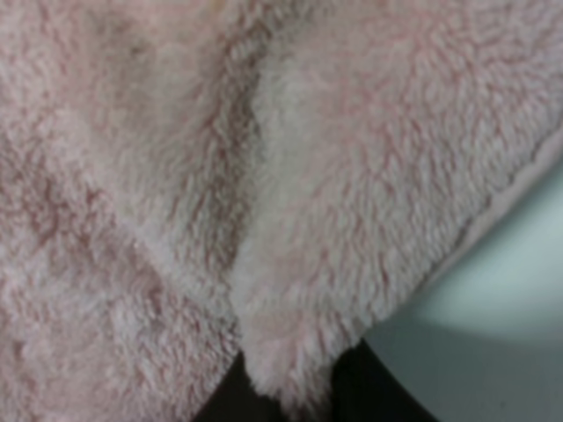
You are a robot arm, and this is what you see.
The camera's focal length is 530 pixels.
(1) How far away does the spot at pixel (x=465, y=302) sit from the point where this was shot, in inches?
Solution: 4.5 inches
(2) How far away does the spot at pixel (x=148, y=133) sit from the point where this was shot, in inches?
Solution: 4.1 inches
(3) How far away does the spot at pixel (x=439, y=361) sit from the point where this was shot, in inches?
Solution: 4.7 inches
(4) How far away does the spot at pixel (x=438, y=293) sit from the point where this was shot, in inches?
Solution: 4.5 inches
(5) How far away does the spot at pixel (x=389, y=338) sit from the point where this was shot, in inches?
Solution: 4.7 inches
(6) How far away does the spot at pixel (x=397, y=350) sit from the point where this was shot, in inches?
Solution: 4.7 inches
